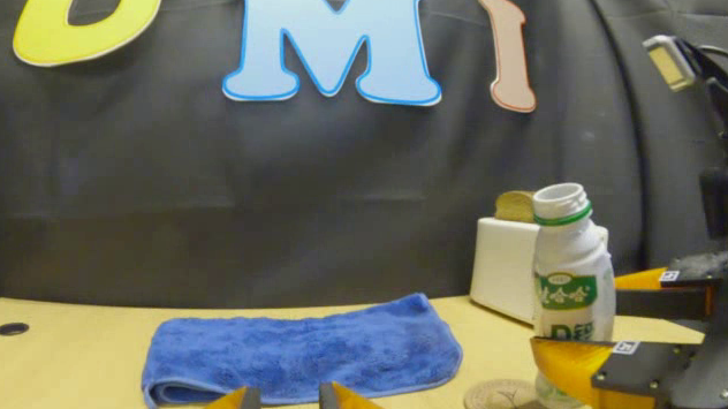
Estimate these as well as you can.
<question>What depth does the camera see the spot at [68, 7] at? Answer in a sentence.</question>
<answer>The depth of the spot at [68, 7] is 389 millimetres.</answer>
<question>What depth does the camera see the spot at [164, 144] at? Answer in a sentence.</question>
<answer>The depth of the spot at [164, 144] is 482 millimetres.</answer>
<question>What depth does the camera see the spot at [288, 408] at? Answer in a sentence.</question>
<answer>The depth of the spot at [288, 408] is 267 millimetres.</answer>
<question>What depth does the camera see the spot at [412, 80] at? Answer in a sentence.</question>
<answer>The depth of the spot at [412, 80] is 590 millimetres.</answer>
<question>What depth does the camera see the spot at [51, 249] at? Answer in a sentence.</question>
<answer>The depth of the spot at [51, 249] is 432 millimetres.</answer>
